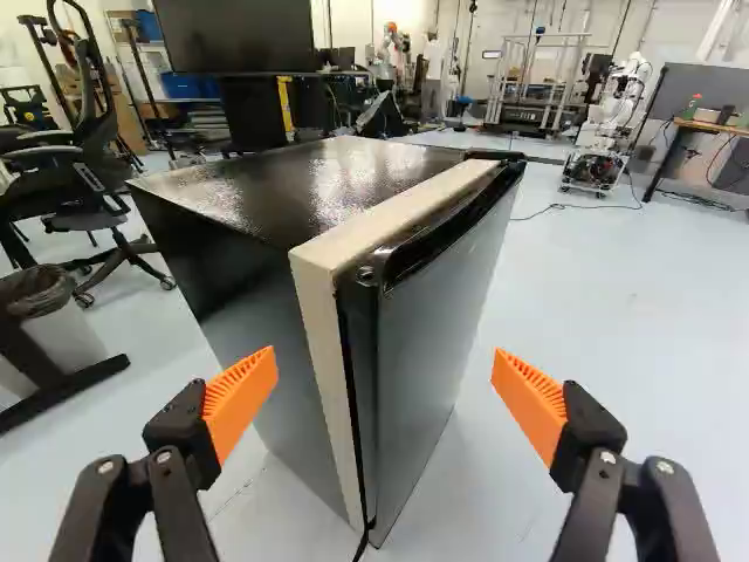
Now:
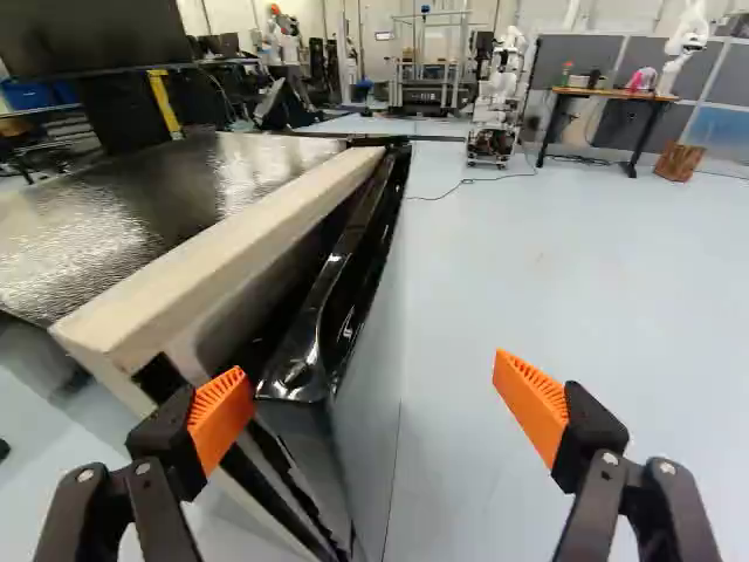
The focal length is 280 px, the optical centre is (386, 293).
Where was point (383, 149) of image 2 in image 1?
[498, 163]
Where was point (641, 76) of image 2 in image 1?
out of view
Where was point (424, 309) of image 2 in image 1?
[491, 326]
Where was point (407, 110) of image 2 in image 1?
[504, 128]
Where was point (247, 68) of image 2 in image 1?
[357, 80]
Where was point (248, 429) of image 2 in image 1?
moved
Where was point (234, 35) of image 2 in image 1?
[351, 49]
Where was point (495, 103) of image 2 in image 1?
[604, 129]
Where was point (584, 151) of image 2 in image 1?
[703, 191]
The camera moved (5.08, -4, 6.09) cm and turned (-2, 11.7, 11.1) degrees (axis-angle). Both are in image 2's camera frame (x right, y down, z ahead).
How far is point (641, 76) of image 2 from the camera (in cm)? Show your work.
Match in image 1: out of view, so can't triangulate
Depth by eye ≈ 240.4 cm
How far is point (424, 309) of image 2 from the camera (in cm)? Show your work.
Match in image 1: (491, 326)
Lens distortion: small
Corrected for the turn = (491, 326) rotated by (2, -11.7, -11.1) degrees = (433, 300)
Parallax in x = 433 - 424 = 9 px, too small to triangulate
Depth by eye ≈ 130.0 cm
